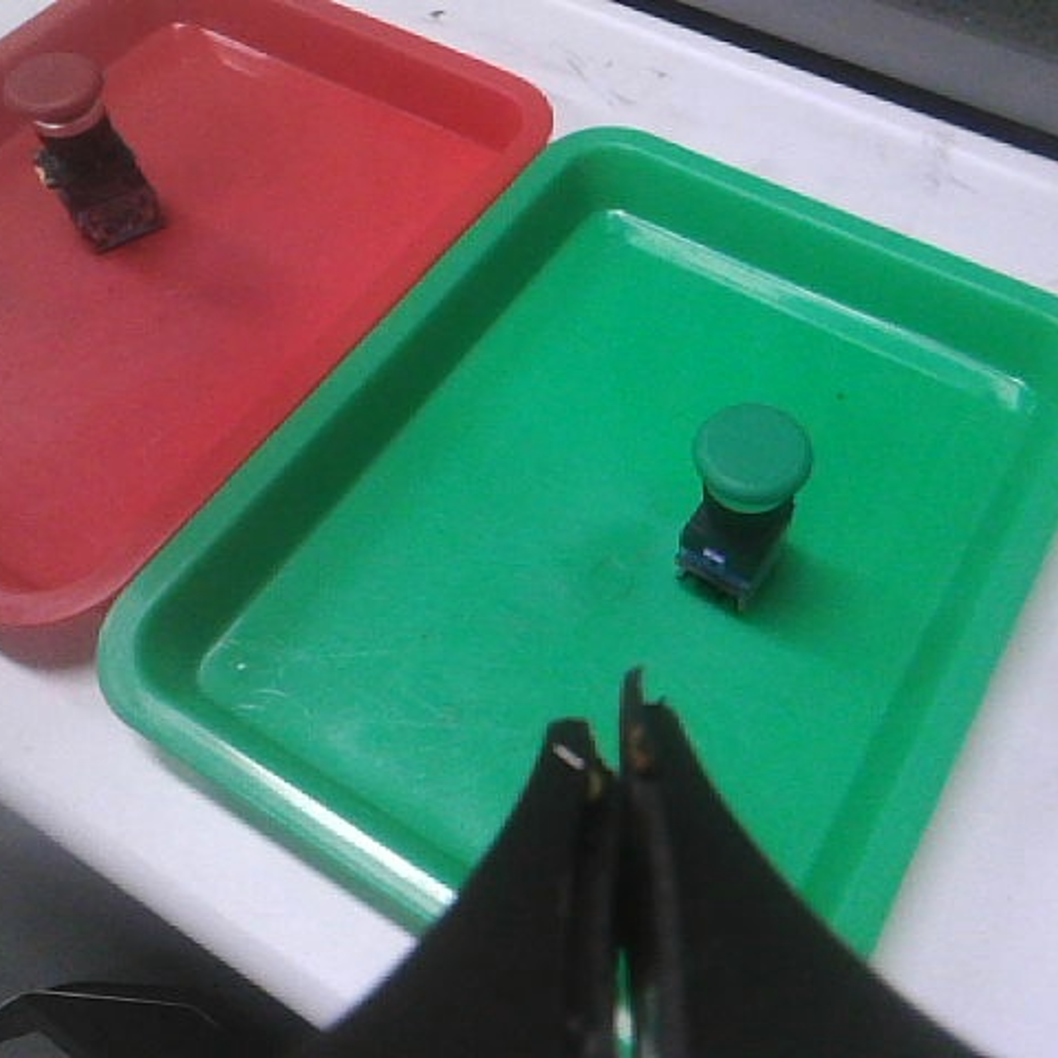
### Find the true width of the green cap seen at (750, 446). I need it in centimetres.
3.8 cm.

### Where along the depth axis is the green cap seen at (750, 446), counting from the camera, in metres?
0.343 m.

